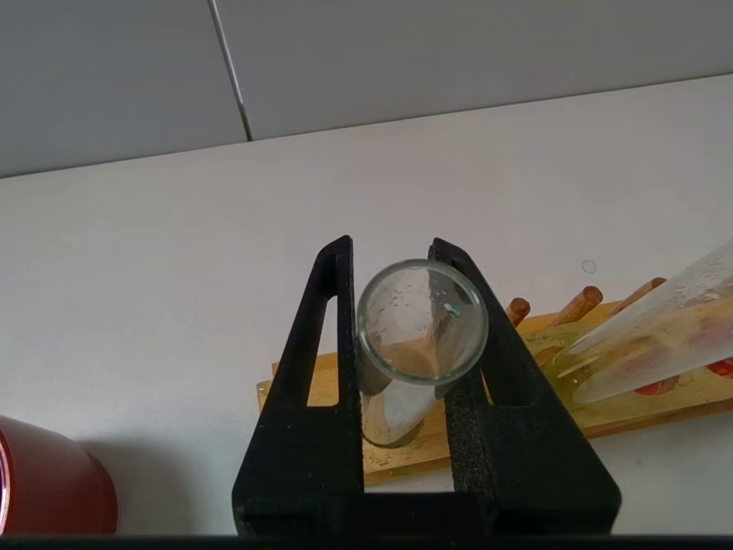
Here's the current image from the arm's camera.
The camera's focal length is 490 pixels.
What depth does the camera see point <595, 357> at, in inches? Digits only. 5.2
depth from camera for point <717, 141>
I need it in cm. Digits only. 33.6
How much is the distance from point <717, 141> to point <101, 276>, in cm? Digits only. 40.6
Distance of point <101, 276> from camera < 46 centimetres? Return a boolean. True
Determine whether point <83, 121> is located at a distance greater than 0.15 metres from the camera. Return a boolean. True
